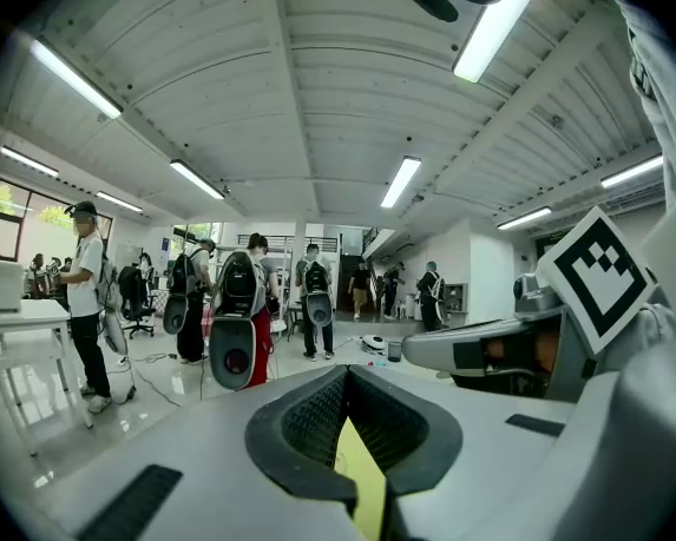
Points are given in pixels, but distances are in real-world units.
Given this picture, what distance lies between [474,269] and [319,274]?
341.3 centimetres

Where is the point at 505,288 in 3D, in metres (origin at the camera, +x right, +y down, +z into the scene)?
(4.110, 0.388, 3.363)

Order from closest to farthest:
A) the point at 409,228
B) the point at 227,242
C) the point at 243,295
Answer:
the point at 243,295
the point at 409,228
the point at 227,242

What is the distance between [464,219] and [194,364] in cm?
573.2

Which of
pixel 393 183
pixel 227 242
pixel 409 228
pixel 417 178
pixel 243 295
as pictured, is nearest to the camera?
pixel 243 295

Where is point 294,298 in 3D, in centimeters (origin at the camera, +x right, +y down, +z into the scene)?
(-106.1, 68.1, 422.9)

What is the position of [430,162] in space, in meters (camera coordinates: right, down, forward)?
(1.368, -1.665, 2.294)

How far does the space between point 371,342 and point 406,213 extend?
10.058ft

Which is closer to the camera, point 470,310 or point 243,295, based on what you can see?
point 243,295

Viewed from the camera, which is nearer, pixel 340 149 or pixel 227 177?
pixel 340 149

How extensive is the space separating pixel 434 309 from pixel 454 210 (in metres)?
2.331

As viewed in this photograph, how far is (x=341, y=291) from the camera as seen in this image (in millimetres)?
5612

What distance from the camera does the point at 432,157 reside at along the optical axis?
2.177 m

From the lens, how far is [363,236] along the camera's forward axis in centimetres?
574.8

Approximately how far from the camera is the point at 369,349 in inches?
123.91

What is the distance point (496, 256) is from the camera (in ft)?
11.223

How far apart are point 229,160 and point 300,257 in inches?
100.01

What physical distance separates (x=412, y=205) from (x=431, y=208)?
0.433 meters

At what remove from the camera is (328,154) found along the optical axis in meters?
2.428

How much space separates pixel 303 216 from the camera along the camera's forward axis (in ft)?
14.564

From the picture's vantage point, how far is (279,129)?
1.906 meters

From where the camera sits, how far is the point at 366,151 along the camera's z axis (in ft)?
7.521
